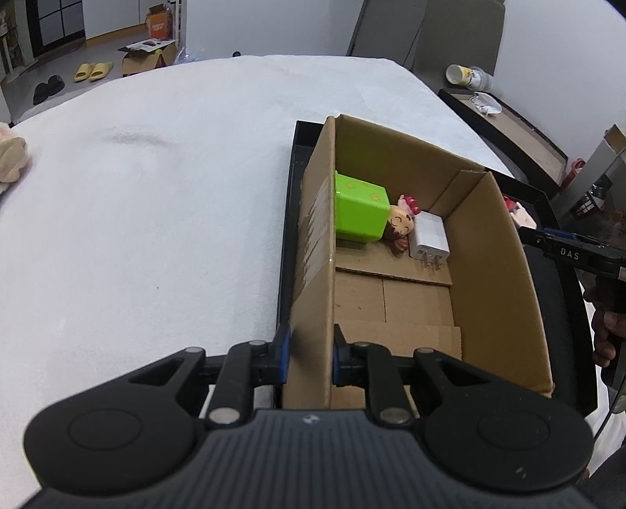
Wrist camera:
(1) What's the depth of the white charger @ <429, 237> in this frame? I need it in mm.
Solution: 256 mm
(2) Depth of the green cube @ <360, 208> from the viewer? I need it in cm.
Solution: 22.1 cm
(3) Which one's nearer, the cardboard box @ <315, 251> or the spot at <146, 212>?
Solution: the cardboard box @ <315, 251>
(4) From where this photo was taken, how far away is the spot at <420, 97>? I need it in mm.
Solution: 496 mm
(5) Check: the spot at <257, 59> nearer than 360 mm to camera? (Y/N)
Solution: N
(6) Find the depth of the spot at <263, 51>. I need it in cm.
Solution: 124.5 cm
